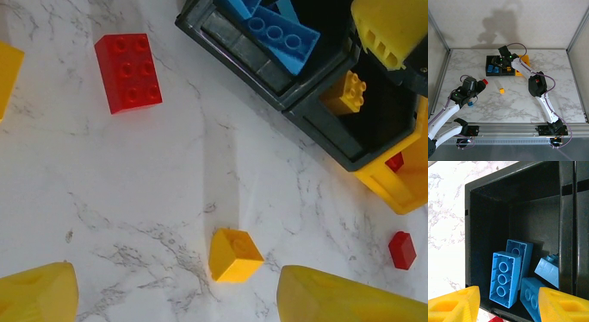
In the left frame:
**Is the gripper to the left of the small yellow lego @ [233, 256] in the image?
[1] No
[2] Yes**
[2]

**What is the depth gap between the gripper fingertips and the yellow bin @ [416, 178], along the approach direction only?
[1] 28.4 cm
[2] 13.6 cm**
[1]

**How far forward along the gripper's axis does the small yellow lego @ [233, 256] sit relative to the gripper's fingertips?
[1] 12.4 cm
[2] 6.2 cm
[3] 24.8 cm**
[1]

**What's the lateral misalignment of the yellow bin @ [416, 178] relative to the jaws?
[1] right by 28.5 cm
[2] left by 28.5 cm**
[1]

